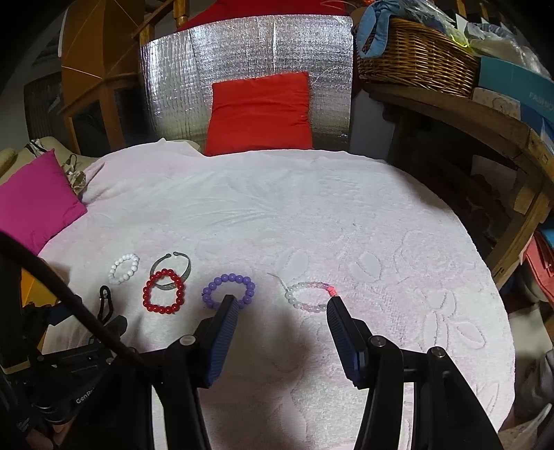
Q1. Is the spot at x=444, y=159 at a shallower depth than the spot at x=149, y=266?
A1. no

Q2. Need to know if the spot at x=199, y=98 is further from the camera than the spot at x=245, y=304.
A2. yes

Q3. What depth would a depth sensor at the camera report for the spot at x=267, y=374, in centimetres? Just the number.
A3. 16.6

Q4. I'm wondering how far the spot at x=372, y=350 is from the spot at x=245, y=304. (Unit: centimetres) Just the number.
A4. 17.0

Q5. please estimate depth for the spot at x=282, y=381
(Unit: centimetres) Just the number.
A5. 16.0

Q6. distance camera the spot at x=372, y=350
(Unit: centimetres) Just the number.
A6. 6.9

